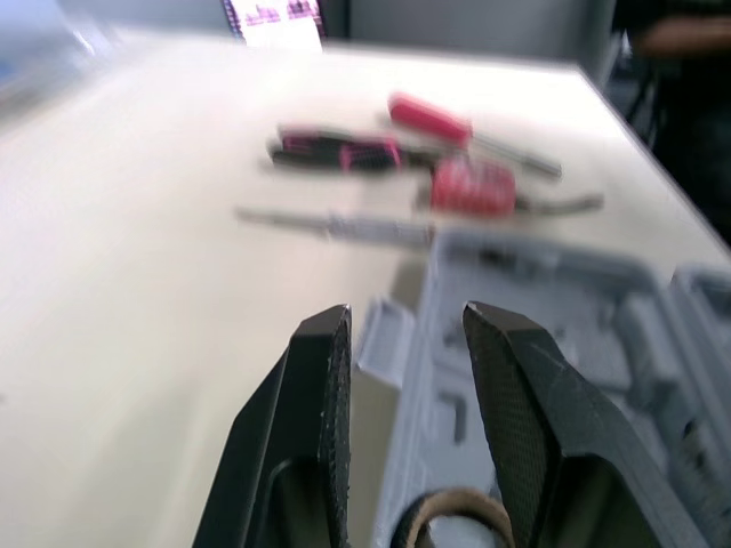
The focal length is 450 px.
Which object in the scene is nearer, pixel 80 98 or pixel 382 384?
pixel 382 384

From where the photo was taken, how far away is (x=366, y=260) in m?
0.259

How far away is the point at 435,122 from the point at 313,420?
36.8 centimetres

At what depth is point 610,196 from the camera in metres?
0.334

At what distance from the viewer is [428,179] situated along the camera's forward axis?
1.121 feet

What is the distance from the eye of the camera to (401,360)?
186mm

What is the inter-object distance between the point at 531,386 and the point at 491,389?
0.018 m

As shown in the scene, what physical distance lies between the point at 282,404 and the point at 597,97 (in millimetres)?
570

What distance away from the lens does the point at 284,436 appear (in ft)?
0.201

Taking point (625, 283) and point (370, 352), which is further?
point (625, 283)

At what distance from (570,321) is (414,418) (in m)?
0.100

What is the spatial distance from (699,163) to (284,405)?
1.011 m

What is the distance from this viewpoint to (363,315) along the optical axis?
22.0 centimetres

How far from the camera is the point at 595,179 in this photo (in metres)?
0.354

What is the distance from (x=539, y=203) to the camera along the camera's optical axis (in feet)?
1.056

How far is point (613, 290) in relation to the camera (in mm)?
233

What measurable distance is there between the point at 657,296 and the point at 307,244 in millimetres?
189

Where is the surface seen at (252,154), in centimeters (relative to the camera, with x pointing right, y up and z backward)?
(-9.4, 9.8, -36.5)

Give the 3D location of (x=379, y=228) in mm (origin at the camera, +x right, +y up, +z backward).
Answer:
(7, 29, -284)

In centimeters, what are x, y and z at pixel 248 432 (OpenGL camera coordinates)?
(-1.7, -2.3, -6.5)

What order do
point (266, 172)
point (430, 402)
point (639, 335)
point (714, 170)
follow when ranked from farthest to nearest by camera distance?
point (714, 170) → point (266, 172) → point (639, 335) → point (430, 402)

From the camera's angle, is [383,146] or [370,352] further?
[383,146]

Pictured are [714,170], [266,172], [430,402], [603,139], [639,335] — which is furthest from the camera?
[714,170]
